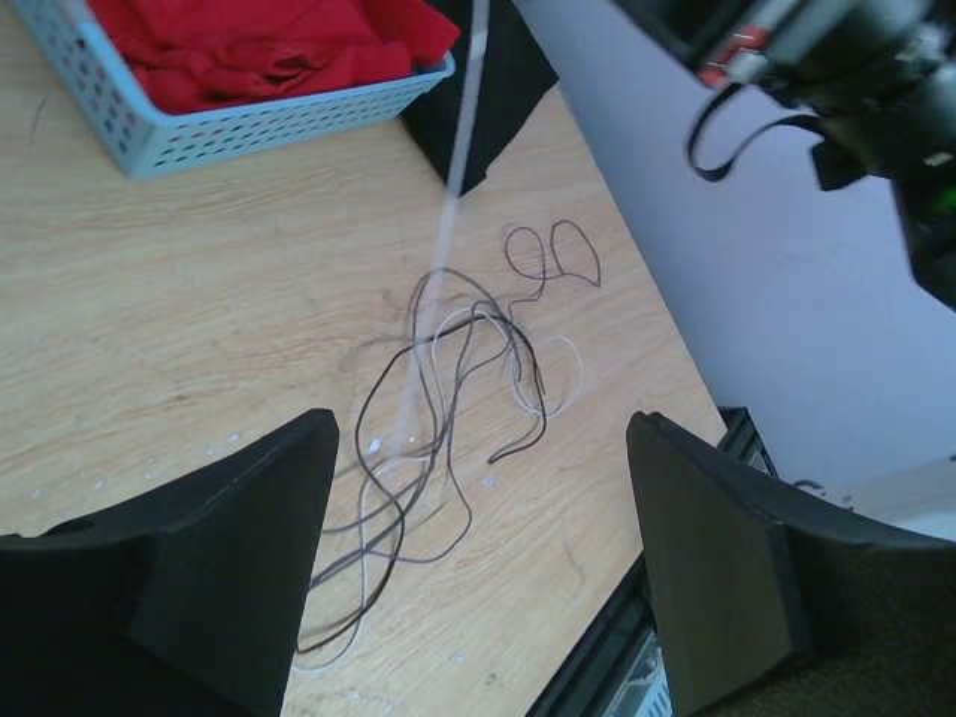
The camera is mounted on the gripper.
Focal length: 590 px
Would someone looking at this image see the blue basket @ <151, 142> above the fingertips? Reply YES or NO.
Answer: YES.
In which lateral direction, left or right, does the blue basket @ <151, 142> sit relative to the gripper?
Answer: In this image, the blue basket @ <151, 142> sits on the gripper's left.
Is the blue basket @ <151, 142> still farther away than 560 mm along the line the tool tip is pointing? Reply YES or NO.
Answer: NO.
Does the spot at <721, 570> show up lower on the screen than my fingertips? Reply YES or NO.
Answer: YES.
